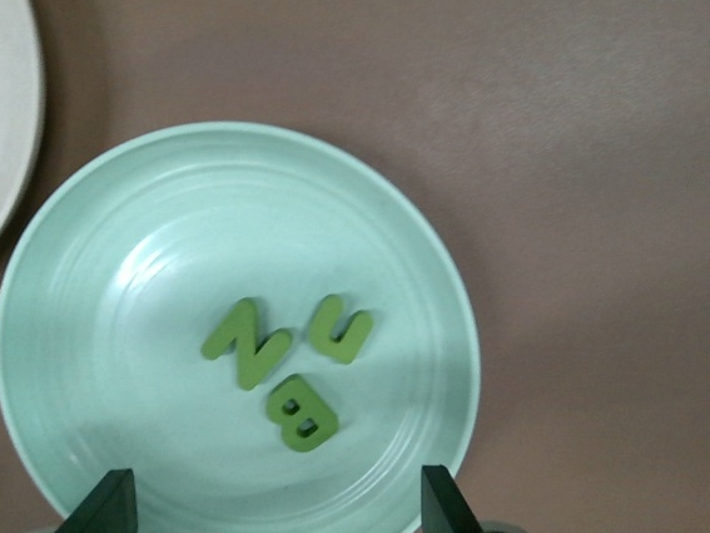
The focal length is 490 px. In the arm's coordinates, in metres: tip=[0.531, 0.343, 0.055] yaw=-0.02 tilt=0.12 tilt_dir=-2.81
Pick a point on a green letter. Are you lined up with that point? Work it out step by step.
Green letter: pixel (238, 331)
Spot straight below the gripper: (298, 415)
Error right in the picture ≈ -0.026 m
Error up in the picture ≈ 0.037 m
Picture right, in the arm's axes = (cos(yaw), sin(yaw)) = (cos(-0.02), sin(-0.02)) = (1.000, -0.020)
Picture up, in the arm's axes = (-sin(yaw), cos(yaw)) = (0.020, 1.000)
Move = error right · picture right + error up · picture up = -0.026 · (1.000, -0.020) + 0.037 · (0.020, 1.000) = (-0.025, 0.038) m
Target = tip + move = (0.531, 0.343) + (-0.025, 0.038) = (0.506, 0.381) m
Length of the move = √((-0.025)² + 0.038²) = 0.045 m
Lined up (within 0.02 m)? 0.045 ≥ 0.02, so no
